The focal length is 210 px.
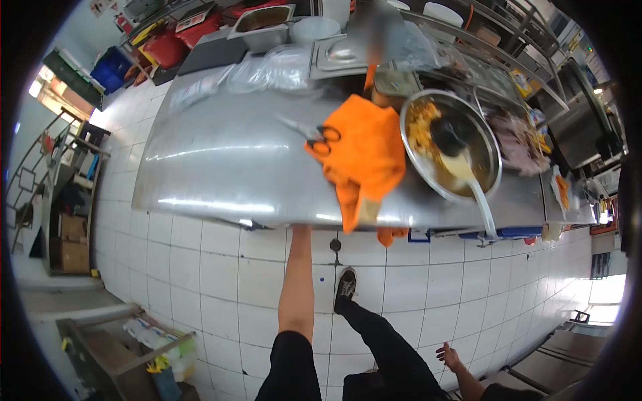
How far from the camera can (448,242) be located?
46.20 inches

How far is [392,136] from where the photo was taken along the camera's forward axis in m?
0.340

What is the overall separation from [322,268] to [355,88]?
1.000 m

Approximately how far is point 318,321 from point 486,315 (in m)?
1.352

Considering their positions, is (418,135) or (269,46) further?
(269,46)

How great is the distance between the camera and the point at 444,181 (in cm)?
36.0

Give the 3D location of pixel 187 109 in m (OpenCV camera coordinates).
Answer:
(-0.339, -0.245, 0.400)

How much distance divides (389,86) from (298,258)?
16.94 inches

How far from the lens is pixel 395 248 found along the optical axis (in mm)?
1195

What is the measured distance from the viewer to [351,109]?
1.193 ft

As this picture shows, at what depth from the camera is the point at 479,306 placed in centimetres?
107.0

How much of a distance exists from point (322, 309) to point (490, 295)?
1354 millimetres

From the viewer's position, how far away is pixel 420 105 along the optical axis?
0.345 m

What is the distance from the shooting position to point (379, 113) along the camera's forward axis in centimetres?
34.4

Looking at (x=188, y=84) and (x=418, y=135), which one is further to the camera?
(x=188, y=84)

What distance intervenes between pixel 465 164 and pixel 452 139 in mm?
56

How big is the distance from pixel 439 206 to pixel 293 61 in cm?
44.8

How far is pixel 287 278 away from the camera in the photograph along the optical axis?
0.453m

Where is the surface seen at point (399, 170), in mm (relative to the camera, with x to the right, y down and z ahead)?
(142, -64, 347)

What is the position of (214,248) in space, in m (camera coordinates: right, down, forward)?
(-0.711, 0.289, 1.232)
